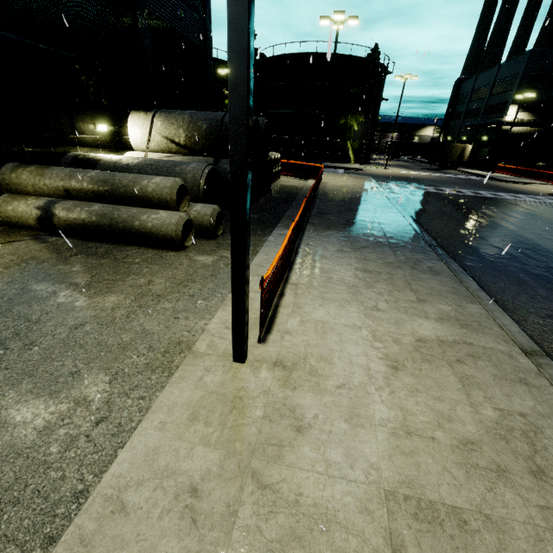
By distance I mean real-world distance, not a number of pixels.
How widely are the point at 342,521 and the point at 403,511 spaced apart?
549 millimetres

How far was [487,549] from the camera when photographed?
2.19 m

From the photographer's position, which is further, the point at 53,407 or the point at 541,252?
the point at 541,252

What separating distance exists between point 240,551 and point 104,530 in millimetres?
1071

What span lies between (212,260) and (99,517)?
18.0 ft

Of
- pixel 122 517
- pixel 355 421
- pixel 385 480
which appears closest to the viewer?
pixel 122 517

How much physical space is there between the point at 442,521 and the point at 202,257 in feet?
21.5

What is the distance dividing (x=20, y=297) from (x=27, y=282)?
0.62 m

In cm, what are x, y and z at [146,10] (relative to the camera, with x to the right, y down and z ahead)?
(-622, -1270, 1322)

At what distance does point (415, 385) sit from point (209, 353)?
2822 mm

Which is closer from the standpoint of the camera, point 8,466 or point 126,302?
point 8,466

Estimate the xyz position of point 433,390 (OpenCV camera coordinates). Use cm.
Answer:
(204, 148, 360)

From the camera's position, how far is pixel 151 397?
11.2ft

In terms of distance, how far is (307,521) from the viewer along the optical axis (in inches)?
90.0

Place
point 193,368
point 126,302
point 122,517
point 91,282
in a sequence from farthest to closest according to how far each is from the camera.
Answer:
point 91,282, point 126,302, point 193,368, point 122,517

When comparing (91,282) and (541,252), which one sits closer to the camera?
(91,282)

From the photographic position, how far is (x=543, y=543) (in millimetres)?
2248

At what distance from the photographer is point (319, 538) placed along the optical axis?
2.19m

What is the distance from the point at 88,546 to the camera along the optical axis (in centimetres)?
207

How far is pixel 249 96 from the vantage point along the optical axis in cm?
244

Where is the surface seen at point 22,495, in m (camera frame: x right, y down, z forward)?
(-2.24, 1.94, 2.45)

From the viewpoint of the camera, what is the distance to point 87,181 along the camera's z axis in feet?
25.5

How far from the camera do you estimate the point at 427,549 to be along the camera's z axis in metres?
2.17
